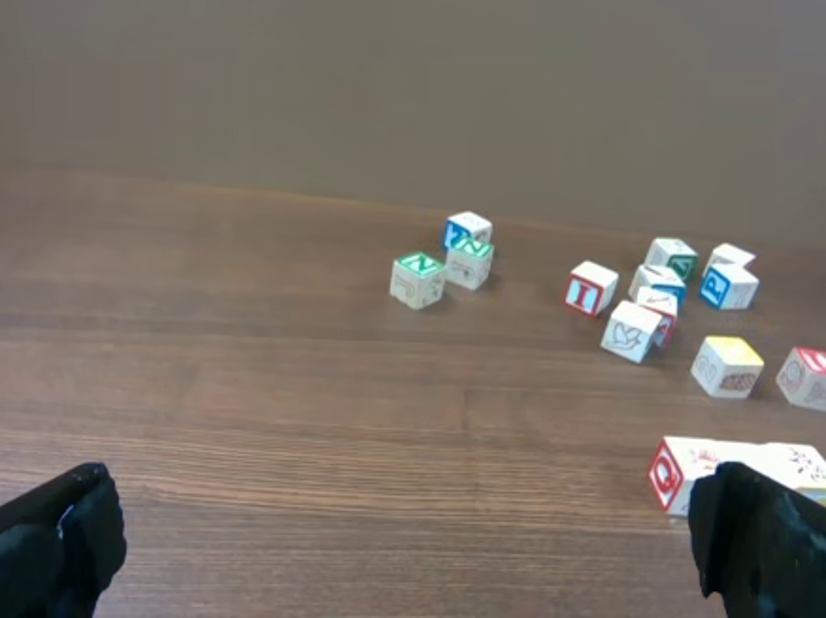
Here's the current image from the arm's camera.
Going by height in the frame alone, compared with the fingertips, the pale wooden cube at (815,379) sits higher.
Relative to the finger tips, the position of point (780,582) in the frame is lower.
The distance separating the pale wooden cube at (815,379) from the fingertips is 42 cm.
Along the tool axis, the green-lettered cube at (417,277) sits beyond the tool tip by 33 cm.
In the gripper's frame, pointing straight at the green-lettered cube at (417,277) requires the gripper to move down.
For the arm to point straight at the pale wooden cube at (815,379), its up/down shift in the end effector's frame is 17 cm down.
